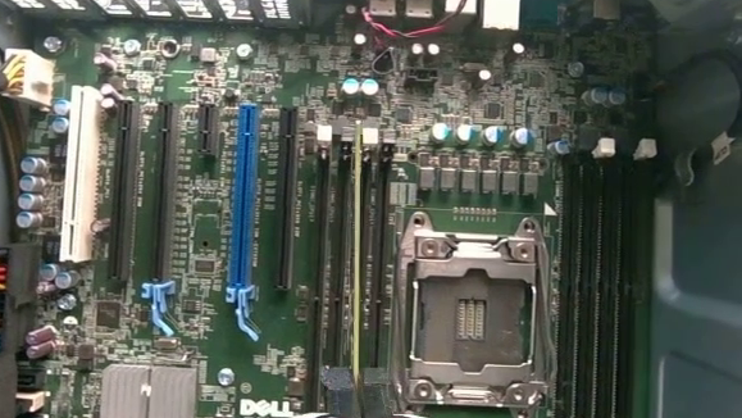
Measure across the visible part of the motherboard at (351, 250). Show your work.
True size ≈ 30.2 cm
Endpoints: (44, 259), (639, 242)
Size in pixels = √((639 − 44)² + (259 − 242)²) = 595 px
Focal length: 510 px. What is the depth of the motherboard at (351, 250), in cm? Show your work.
Distance from the camera = focal length × true size ÷ size in pixels = 510 × 30.2 ÷ 595 = 25.9 cm
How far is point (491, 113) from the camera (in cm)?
25.9
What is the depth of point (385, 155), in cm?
25.0
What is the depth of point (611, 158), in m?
0.248
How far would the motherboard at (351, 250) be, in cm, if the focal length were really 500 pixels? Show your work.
Distance from the camera = focal length × true size ÷ size in pixels = 500 × 30.2 ÷ 595 = 25.4 cm
